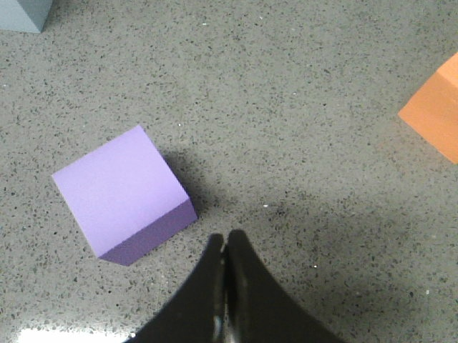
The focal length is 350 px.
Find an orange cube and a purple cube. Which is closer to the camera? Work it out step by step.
Orange cube: at (430, 111), depth ≈ 26.3 cm
Purple cube: at (127, 203), depth ≈ 20.7 cm
Compare the depths: 20.7 < 26.3
Closer: purple cube
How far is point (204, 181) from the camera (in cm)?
27.3
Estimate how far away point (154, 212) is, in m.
0.206
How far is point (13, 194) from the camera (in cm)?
26.9
